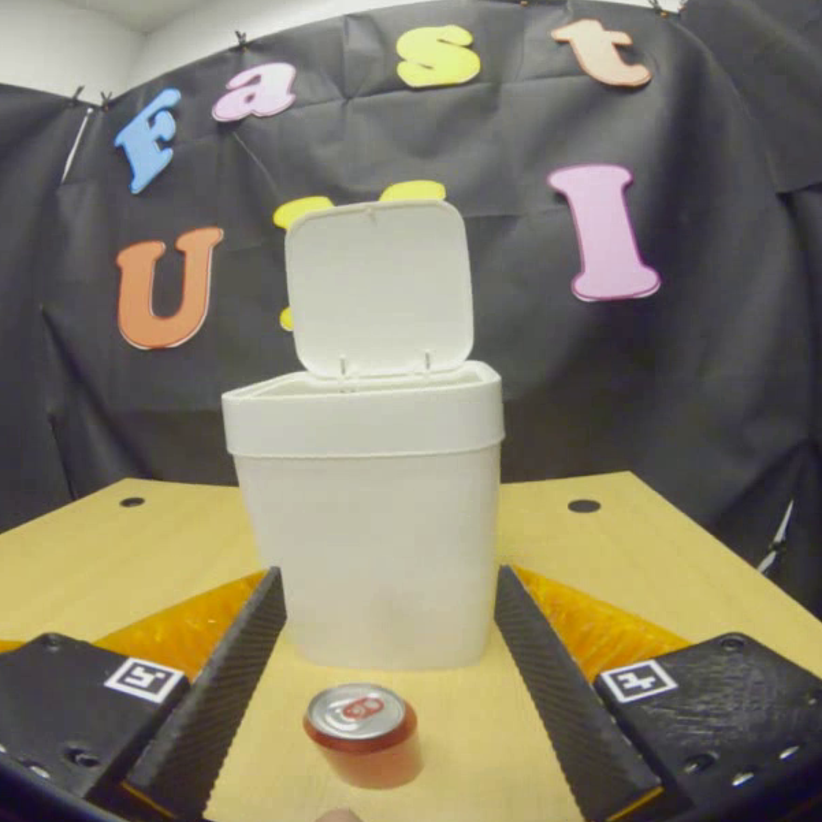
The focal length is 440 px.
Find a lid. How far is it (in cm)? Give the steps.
Pixel: (376, 252)
Edge pixels: (289, 294), (469, 283)
Span in the image = √((469 − 289)² + (294 − 283)²) = 180 px
Physical span ≈ 19.1 cm
Distance = focal length × physical span / span in the image = 440 × 19.1 / 180 = 46.7 cm
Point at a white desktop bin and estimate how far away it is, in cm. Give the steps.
Pixel: (365, 436)
Edge pixels: (229, 447), (502, 428)
Span in the image = √((502 − 229)² + (447 − 428)²) = 274 px
Physical span ≈ 18.4 cm
Distance = focal length × physical span / span in the image = 440 × 18.4 / 274 = 29.5 cm
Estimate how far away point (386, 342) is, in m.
0.460
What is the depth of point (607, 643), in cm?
8.6
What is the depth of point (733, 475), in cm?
66.0
